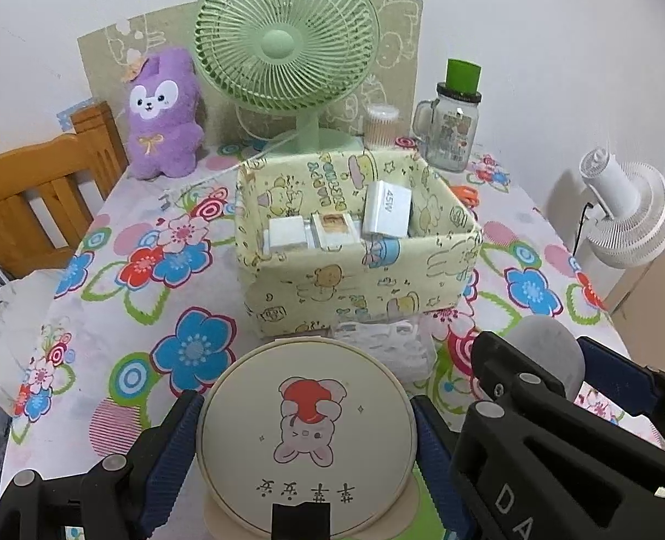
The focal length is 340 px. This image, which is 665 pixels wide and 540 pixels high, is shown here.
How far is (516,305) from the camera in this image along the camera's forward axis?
1.089ft

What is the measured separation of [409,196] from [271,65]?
0.693 feet

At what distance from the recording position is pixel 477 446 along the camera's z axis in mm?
60

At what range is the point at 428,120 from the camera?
1.644ft

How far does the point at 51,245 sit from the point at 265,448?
2.924ft

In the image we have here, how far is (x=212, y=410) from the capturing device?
0.101 metres

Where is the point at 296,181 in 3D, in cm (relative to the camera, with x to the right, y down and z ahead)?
(-3.7, -9.5, 34.9)

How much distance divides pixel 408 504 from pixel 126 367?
0.285 m

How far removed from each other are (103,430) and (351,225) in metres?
0.324

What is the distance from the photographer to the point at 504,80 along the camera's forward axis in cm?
54.3

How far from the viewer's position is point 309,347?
0.119m

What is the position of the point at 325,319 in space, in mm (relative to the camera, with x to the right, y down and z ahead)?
(-6, 42, 285)

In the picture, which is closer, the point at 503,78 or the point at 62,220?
the point at 503,78

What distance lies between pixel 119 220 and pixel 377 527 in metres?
0.500

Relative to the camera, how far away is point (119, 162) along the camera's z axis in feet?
1.719

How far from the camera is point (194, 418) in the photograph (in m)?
0.095

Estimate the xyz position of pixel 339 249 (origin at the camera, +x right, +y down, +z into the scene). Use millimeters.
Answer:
(5, -14, 232)

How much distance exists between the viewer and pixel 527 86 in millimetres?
548

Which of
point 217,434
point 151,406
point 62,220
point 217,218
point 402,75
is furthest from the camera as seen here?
point 62,220

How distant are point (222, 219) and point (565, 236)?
0.999 m

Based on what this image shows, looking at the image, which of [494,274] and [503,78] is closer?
[494,274]

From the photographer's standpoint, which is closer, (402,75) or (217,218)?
(217,218)

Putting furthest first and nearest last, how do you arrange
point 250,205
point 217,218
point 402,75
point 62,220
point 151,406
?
1. point 62,220
2. point 402,75
3. point 217,218
4. point 250,205
5. point 151,406
